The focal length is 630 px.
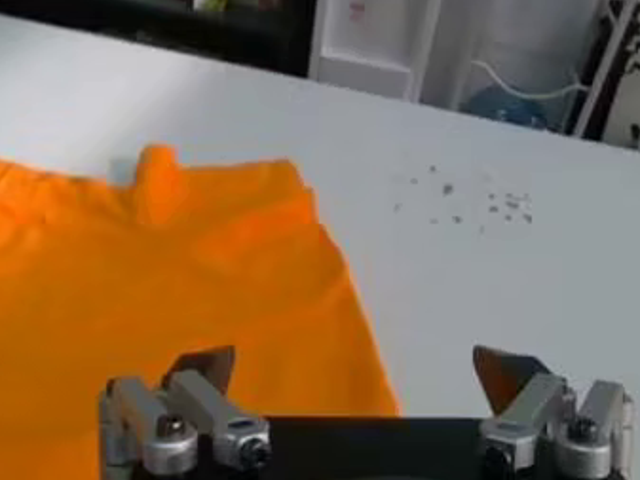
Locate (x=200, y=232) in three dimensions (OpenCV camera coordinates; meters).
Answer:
(-0.085, -0.006, 0.448)

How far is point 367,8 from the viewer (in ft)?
4.958

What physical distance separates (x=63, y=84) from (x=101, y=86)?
0.114ft

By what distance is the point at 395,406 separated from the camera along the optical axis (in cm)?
35.4

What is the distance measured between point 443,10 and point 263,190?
4.807 feet

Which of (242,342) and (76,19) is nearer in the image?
(242,342)

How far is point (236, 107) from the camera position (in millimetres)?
600

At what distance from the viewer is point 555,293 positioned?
1.474ft

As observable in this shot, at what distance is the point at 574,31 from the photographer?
69.34 inches

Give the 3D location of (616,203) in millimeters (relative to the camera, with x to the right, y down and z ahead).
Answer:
(263, -32, 553)

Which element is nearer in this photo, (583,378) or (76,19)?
(583,378)

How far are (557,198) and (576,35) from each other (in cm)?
144.2

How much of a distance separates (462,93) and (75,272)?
1589 millimetres

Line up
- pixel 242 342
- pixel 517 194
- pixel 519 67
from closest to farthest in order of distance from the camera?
1. pixel 242 342
2. pixel 517 194
3. pixel 519 67

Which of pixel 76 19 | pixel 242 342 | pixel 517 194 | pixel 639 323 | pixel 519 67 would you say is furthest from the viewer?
pixel 76 19

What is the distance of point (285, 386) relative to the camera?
1.167 ft

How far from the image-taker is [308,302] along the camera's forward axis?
0.408 metres

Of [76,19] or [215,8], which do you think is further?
[76,19]

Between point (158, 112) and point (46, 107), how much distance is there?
9.7 cm

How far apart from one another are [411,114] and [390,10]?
38.51 inches

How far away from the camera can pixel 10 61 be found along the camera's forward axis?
24.20 inches

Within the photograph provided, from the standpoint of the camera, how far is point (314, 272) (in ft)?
1.412

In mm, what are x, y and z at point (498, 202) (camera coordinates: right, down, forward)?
(152, -33, 532)
